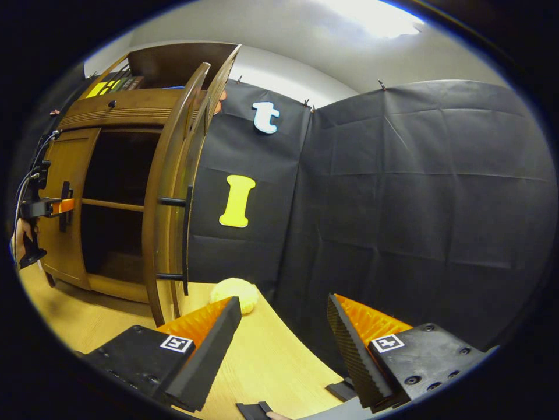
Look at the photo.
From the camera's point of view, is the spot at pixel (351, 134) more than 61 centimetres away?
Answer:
yes
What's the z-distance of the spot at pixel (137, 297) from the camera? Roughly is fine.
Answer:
about 37 centimetres
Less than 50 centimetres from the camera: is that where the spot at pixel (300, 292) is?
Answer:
no
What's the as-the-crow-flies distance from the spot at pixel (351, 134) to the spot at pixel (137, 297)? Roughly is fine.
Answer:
about 125 centimetres
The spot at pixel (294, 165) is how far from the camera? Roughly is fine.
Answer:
about 121 centimetres
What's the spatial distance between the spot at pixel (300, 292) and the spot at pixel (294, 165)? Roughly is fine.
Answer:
about 93 centimetres
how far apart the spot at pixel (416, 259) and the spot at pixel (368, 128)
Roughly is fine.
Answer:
about 76 centimetres
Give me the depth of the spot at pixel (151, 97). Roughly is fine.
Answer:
about 33 centimetres
